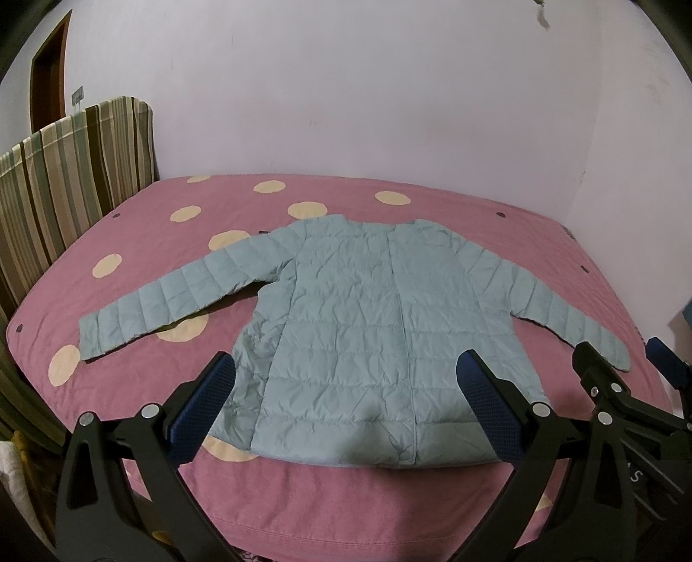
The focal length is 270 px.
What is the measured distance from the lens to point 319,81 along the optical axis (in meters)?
0.712

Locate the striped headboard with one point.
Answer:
(65, 181)

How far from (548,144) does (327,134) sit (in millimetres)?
848

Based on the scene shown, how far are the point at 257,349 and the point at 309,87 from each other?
0.852 m

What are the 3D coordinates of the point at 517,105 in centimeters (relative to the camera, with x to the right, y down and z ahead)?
(60.8, -62.9, 63.8)

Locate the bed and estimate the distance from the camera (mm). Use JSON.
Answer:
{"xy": [303, 497], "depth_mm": 215}

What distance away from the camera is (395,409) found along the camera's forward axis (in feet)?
0.920

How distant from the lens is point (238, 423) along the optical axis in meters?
0.256

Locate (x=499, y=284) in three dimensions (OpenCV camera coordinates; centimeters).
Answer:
(31.3, 0.2, 48.2)

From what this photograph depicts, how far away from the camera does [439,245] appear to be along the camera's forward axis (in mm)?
566

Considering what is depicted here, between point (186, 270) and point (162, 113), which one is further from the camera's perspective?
point (162, 113)

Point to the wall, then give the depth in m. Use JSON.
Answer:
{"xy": [346, 108], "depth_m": 0.770}

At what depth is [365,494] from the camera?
0.222 m

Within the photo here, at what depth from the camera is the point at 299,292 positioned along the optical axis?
440 mm

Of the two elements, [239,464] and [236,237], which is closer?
[239,464]

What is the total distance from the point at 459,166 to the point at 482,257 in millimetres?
486

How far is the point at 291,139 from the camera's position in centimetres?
86.1

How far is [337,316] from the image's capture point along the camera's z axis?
1.303 ft

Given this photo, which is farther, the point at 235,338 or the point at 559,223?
the point at 559,223

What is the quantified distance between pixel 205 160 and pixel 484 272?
109.6 centimetres
